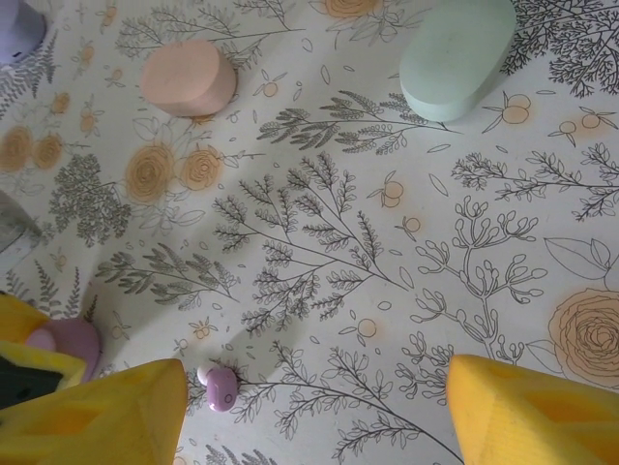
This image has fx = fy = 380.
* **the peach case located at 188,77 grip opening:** 5.9 cm
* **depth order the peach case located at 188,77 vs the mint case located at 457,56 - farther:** the peach case
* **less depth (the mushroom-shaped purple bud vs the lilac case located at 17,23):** the mushroom-shaped purple bud
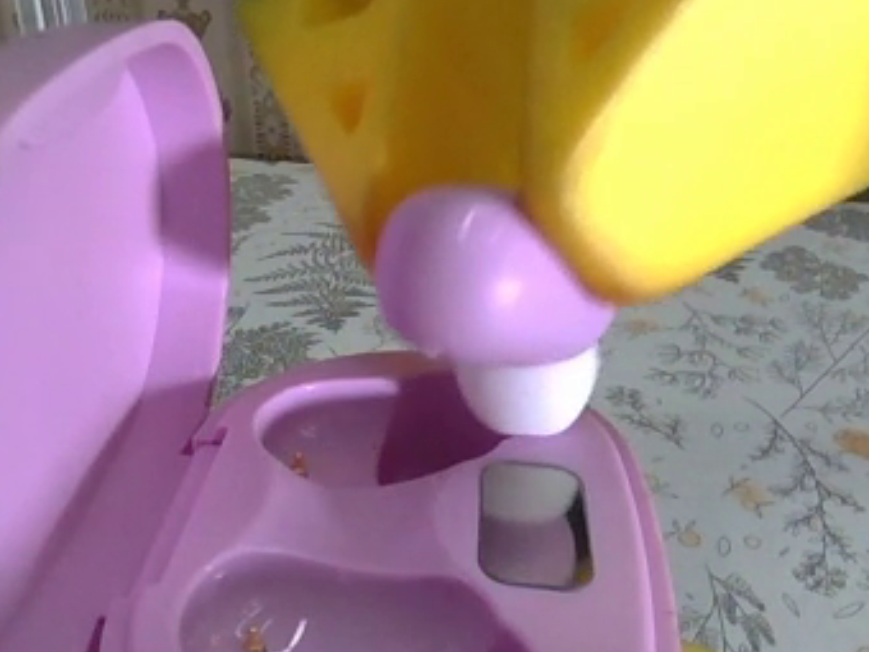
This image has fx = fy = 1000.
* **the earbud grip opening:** 1.1 cm
